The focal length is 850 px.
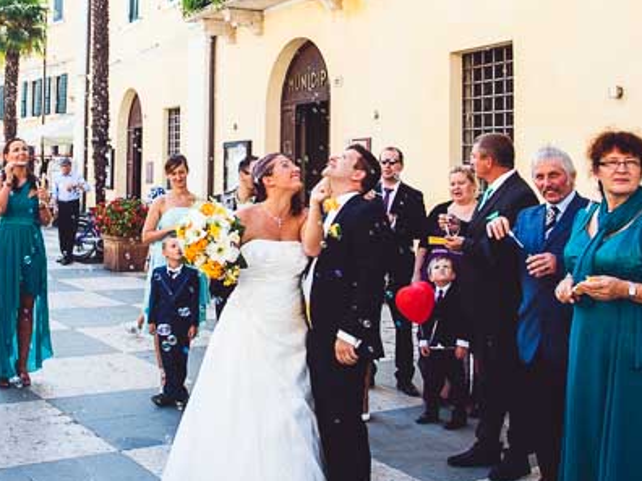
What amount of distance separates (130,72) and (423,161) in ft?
38.5

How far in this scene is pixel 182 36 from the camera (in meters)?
18.1

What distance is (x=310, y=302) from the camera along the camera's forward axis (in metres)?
4.68

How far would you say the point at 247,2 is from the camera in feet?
46.9

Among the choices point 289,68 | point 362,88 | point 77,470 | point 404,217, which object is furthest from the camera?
point 289,68

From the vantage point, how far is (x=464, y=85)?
11.0 meters

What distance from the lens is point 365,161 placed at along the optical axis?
200 inches

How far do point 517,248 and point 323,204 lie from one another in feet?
5.39

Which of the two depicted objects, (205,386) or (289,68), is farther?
(289,68)

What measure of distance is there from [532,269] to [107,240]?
35.2 ft

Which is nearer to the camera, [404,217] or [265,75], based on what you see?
[404,217]

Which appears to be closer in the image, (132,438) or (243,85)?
(132,438)

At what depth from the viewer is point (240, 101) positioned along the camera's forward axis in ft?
51.9

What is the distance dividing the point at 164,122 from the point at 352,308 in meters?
15.3

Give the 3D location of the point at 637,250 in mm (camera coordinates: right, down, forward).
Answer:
(1353, 12, 4087)

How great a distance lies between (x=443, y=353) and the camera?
6.84m

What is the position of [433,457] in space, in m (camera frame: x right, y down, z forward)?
(0.68, 1.37, 6.01)

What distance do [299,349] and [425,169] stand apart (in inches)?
271

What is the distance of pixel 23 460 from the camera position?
530cm

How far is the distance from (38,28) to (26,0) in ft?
3.83

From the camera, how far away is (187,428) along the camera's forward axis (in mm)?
4714

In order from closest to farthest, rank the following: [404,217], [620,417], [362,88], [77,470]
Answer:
[620,417], [77,470], [404,217], [362,88]

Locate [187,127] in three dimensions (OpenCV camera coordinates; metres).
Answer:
(-2.87, -2.42, 17.73)
